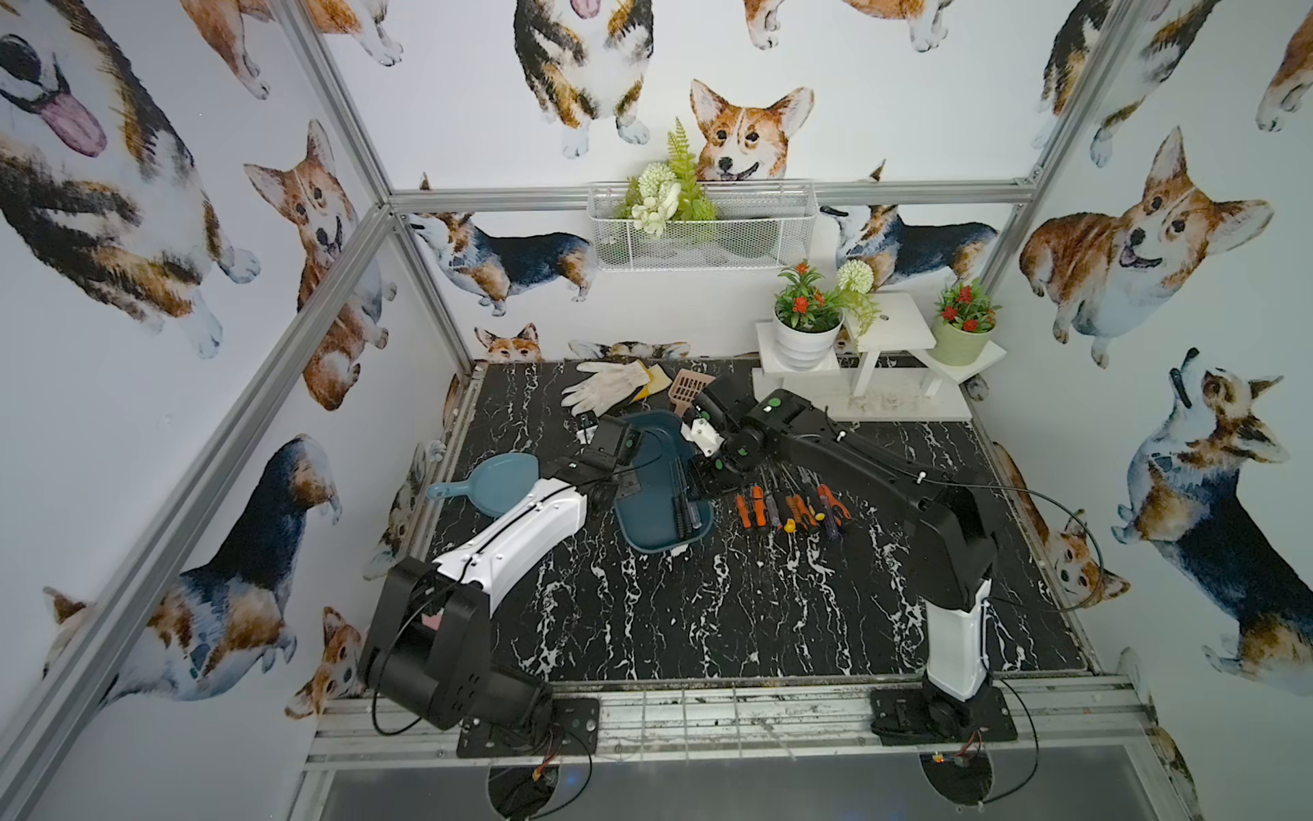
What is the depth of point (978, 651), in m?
0.612
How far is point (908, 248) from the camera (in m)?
1.070
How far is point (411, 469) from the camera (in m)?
1.031
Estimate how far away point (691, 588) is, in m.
0.889
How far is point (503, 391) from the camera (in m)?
1.191
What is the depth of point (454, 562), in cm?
46.7
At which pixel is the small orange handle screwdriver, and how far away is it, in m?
(802, 505), 0.967 m
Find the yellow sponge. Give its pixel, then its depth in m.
(658, 378), 1.193 m
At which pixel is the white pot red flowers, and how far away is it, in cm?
(807, 318), 88.9 cm
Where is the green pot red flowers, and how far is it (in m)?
(962, 327), 0.939 m
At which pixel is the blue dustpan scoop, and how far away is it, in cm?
(489, 484), 102.9 cm
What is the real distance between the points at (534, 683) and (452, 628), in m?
0.274
